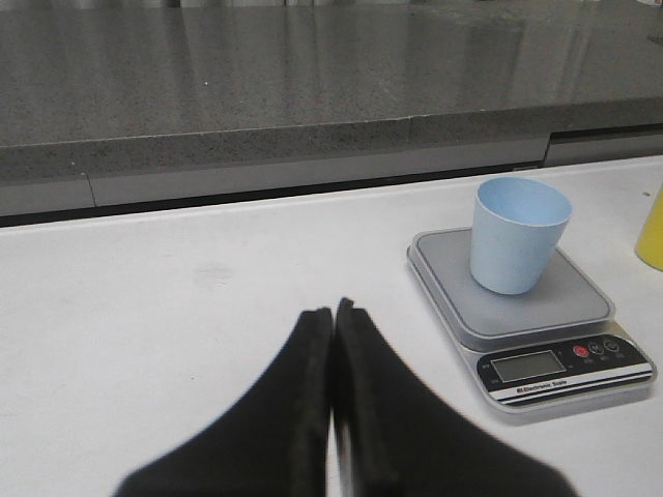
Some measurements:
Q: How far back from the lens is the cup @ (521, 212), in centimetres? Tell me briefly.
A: The distance between the lens and the cup @ (521, 212) is 45.3 centimetres.
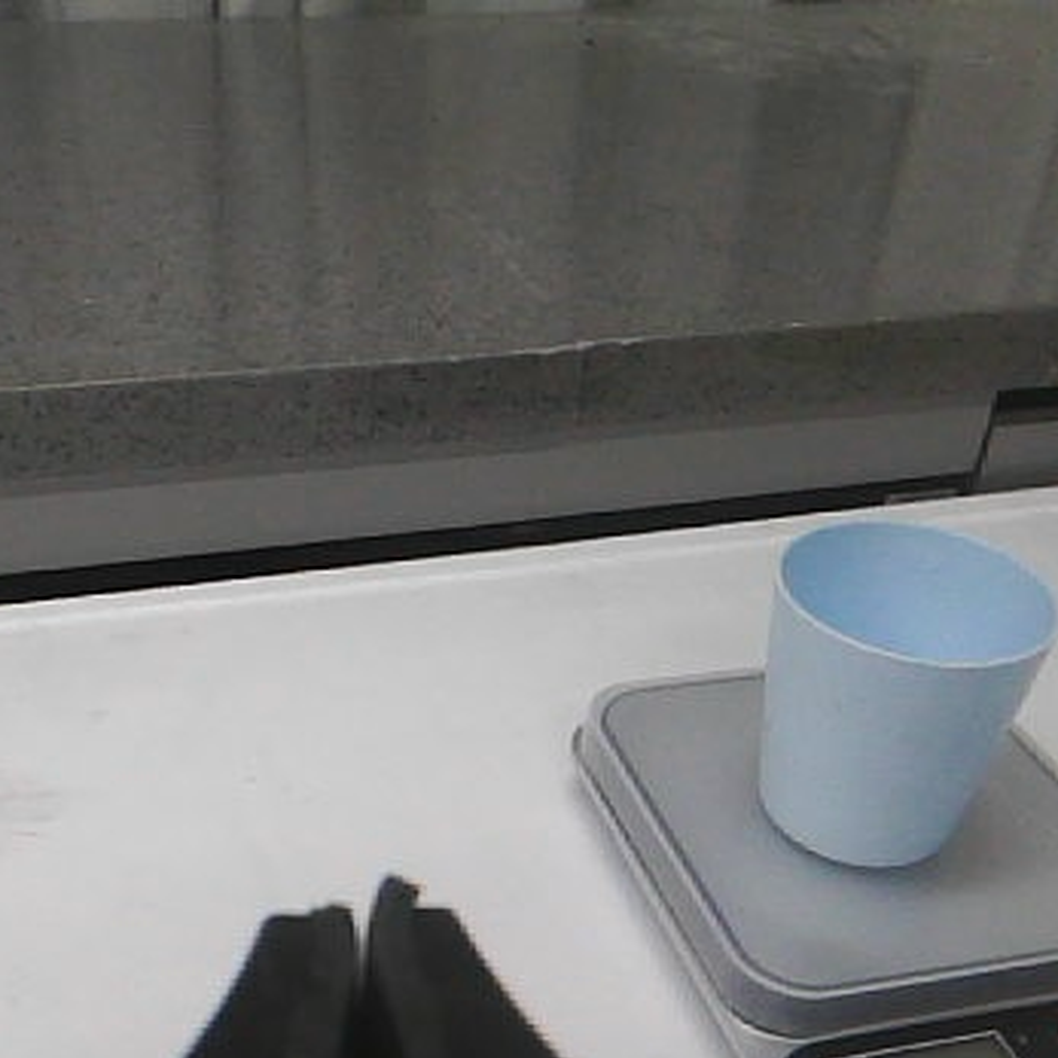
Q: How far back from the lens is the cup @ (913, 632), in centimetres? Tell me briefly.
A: The distance between the lens and the cup @ (913, 632) is 45.3 centimetres.
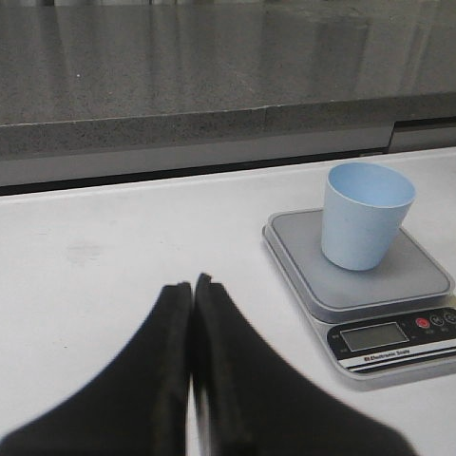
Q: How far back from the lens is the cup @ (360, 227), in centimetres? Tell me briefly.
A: The distance between the lens and the cup @ (360, 227) is 40.2 centimetres.
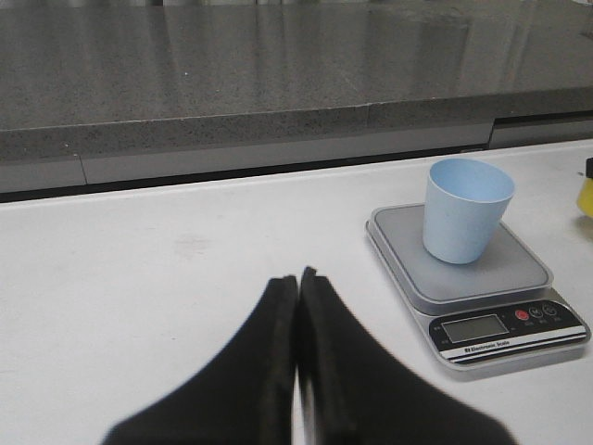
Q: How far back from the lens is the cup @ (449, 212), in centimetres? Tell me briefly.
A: The distance between the lens and the cup @ (449, 212) is 40.4 centimetres.
